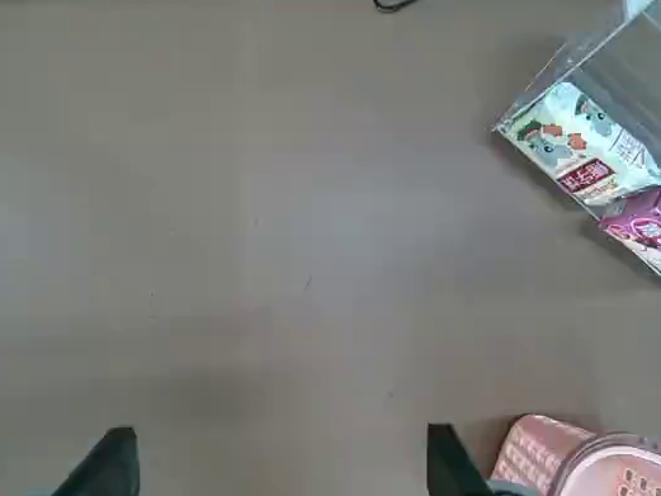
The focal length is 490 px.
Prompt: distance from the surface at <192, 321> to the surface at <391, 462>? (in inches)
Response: The distance is about 12.1 in.

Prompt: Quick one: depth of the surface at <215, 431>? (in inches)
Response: The camera is 23.6 in from the surface at <215, 431>.

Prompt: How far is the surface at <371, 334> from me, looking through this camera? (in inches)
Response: Looks like 24.5 in.

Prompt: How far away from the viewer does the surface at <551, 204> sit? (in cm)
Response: The camera is 64.7 cm from the surface at <551, 204>.

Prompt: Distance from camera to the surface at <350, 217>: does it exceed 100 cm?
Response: no

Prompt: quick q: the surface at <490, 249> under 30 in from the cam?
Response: yes

